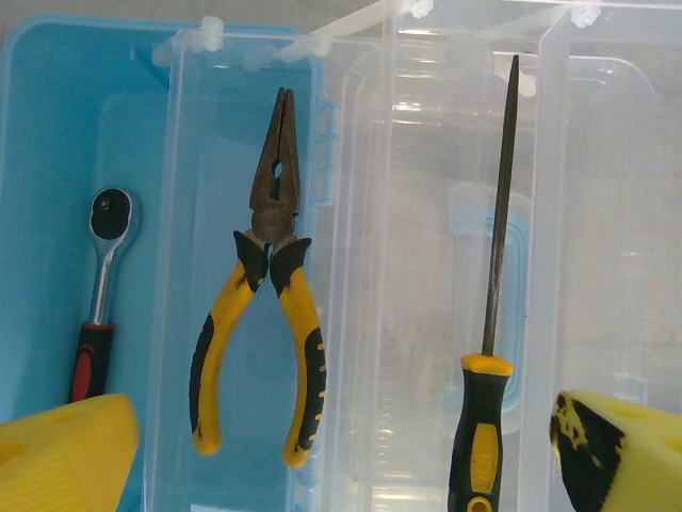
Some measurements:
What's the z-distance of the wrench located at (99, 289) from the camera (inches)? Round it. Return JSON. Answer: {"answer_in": 10}
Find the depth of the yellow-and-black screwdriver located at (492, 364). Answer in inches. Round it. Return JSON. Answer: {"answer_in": 6}
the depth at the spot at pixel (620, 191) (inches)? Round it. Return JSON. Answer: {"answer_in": 11}
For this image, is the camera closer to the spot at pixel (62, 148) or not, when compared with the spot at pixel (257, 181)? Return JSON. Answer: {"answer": false}
